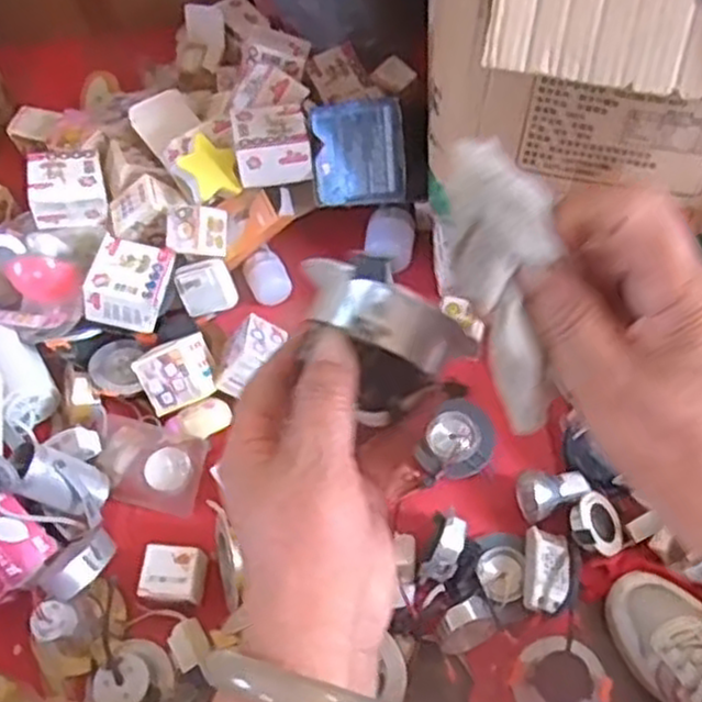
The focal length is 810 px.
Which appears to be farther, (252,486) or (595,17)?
(595,17)

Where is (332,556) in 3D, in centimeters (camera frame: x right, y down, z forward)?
(-0.7, 7.4, 28.9)

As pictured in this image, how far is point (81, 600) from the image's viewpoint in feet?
2.732

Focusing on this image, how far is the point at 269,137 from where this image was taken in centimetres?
93.3

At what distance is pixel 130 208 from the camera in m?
0.965

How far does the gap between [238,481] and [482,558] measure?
0.561 m

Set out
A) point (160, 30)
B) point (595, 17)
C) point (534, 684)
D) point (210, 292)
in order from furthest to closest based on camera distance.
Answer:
1. point (160, 30)
2. point (210, 292)
3. point (534, 684)
4. point (595, 17)

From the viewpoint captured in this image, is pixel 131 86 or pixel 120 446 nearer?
pixel 120 446

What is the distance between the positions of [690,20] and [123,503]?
708mm

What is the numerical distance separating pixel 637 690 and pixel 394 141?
620 mm

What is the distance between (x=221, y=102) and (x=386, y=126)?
27.3cm

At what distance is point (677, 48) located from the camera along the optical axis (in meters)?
0.632

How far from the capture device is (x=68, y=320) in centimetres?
92.2

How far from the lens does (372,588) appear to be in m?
0.303

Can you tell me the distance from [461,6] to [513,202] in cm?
53.0

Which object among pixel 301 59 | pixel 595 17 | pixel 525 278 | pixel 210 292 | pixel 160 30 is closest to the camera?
pixel 525 278

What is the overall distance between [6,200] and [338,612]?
0.965m

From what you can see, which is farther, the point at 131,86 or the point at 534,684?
the point at 131,86

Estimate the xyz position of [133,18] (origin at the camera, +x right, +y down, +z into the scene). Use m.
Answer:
(-0.331, -0.508, 1.280)

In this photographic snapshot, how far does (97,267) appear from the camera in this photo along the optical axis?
0.905 m

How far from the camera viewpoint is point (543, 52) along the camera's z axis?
25.43 inches

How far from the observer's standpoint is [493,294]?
279 mm

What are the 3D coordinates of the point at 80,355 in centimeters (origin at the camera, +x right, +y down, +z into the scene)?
(-31.3, 0.6, 95.7)
